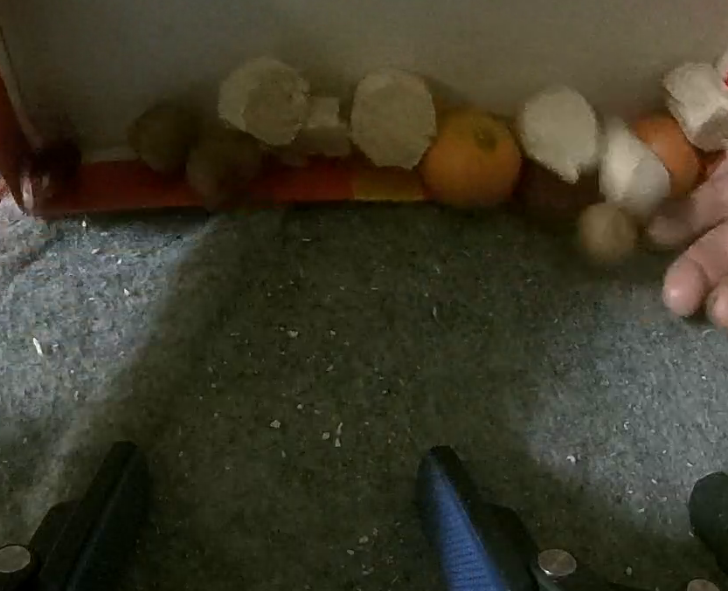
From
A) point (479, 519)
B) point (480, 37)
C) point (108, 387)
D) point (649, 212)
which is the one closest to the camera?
point (479, 519)

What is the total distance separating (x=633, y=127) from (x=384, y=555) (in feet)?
0.520

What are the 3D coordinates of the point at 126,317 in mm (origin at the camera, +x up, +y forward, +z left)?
(-6, 140, 66)

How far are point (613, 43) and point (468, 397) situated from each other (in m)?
0.120

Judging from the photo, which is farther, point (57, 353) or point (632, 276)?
point (632, 276)

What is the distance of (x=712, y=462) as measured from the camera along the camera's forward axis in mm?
135

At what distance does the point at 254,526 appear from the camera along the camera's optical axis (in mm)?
108

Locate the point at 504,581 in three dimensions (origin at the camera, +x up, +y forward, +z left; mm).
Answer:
(-43, 72, -23)

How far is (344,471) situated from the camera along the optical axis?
0.121 meters

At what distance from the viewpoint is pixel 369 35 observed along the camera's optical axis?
0.144m

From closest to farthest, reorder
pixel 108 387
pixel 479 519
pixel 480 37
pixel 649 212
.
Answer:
pixel 479 519, pixel 108 387, pixel 480 37, pixel 649 212

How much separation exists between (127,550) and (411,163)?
0.136 meters

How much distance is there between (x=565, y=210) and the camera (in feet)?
0.596

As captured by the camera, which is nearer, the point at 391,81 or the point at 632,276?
the point at 391,81

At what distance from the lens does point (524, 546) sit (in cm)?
8.2

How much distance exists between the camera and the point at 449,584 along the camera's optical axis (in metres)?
0.091

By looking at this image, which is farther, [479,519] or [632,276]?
[632,276]

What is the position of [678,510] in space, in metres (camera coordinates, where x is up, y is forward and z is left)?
(-0.057, 0.123, -0.090)

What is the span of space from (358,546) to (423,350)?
0.188 feet

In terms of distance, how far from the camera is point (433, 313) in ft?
0.511

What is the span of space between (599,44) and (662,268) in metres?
0.088

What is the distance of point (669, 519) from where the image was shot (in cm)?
12.1

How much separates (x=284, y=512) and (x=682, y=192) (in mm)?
164
